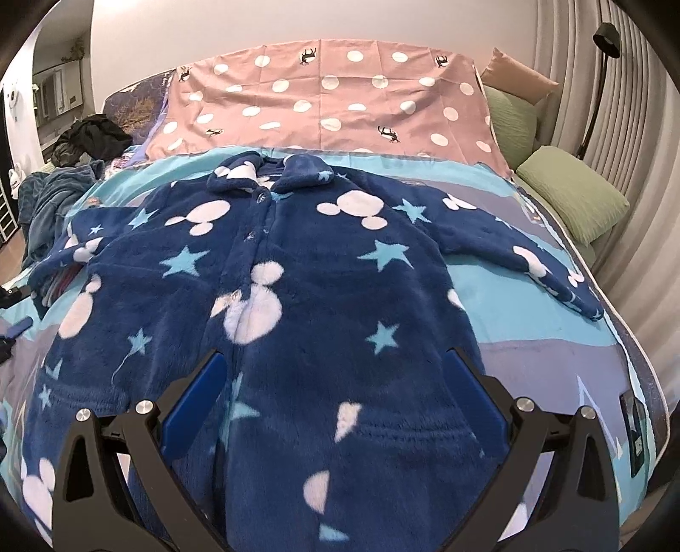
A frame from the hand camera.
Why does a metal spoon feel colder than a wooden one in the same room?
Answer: Metal conducts heat away from your hand faster than wood does.
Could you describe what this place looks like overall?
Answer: It looks like a bedroom, with clothing spread out over a bed and two gripper jaws reaching in from the bottom. Cushions and a long curtain are on the right, and a pile of dark clothes sits on the left.
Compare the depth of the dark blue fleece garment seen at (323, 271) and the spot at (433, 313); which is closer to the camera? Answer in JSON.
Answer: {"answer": "spot at (433, 313)"}
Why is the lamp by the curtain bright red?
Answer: It's actually black.
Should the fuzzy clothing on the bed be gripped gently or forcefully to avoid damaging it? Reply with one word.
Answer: Gently
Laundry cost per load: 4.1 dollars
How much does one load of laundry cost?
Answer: One load of laundry costs 4.1 dollars.
